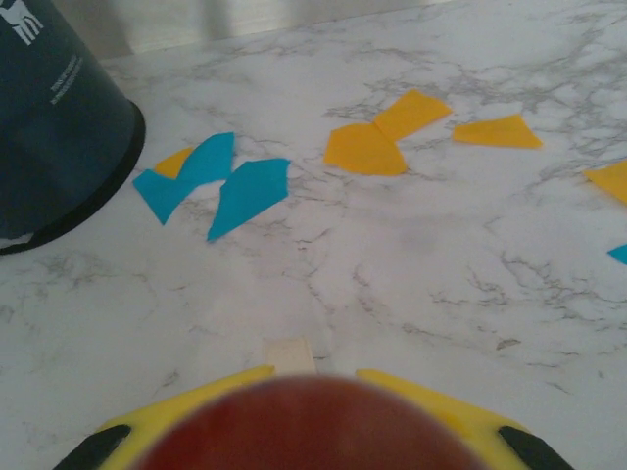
(1) Give me the range from the camera to the dark bin at (x=49, y=127). Give it in centimeters.
Solution: 32.4 centimeters
(2) Which sits closer to the camera, the marble worktop at (x=440, y=294) or pixel (x=554, y=133), in this frame?
Solution: The marble worktop at (x=440, y=294)
(3) Pixel (x=155, y=112) is how far from the camera (centimeters)?
Solution: 45.2 centimeters
(4) Guess how far pixel (x=104, y=111) is from the lens. Give it in centimeters.
Solution: 37.4 centimeters
(5) Depth estimate for pixel (x=71, y=183), please. Give it in centimeters.
Solution: 35.6 centimeters
